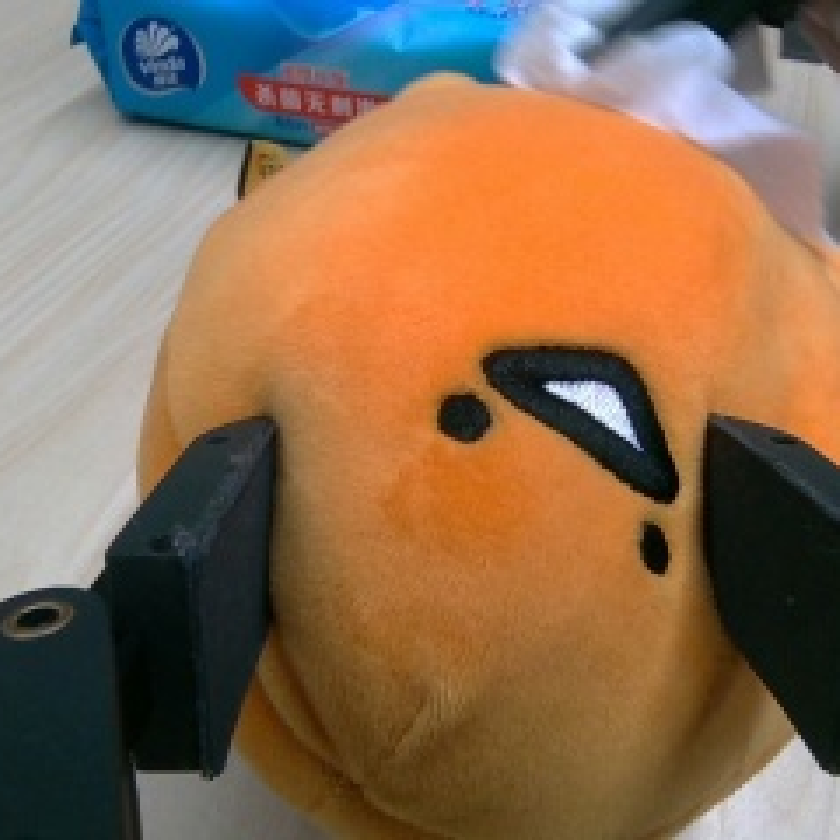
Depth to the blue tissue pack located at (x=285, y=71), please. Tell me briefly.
27 cm, roughly.
